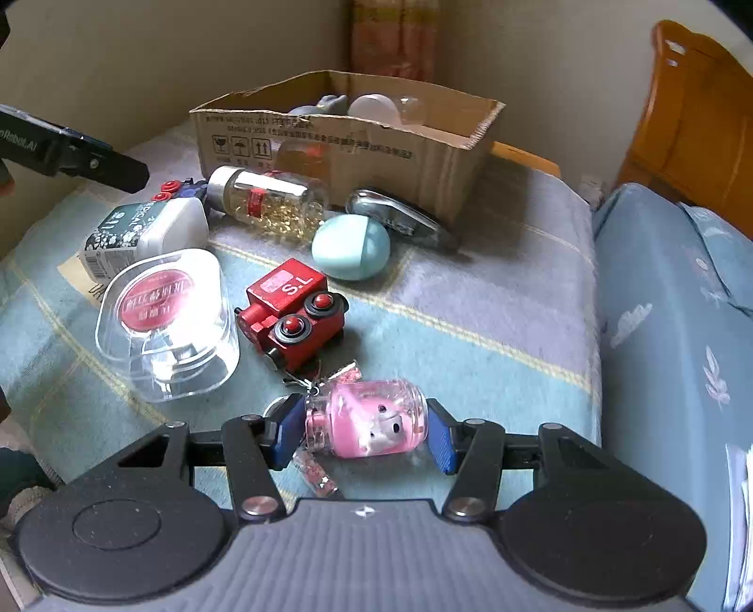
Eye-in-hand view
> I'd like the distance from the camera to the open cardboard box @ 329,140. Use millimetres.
230
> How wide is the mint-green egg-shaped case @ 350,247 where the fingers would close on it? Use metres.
0.052
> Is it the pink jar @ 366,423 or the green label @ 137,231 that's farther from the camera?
green label
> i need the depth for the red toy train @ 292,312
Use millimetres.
176
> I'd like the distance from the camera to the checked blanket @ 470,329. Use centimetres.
20.8
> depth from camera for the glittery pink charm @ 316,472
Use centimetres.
13.5
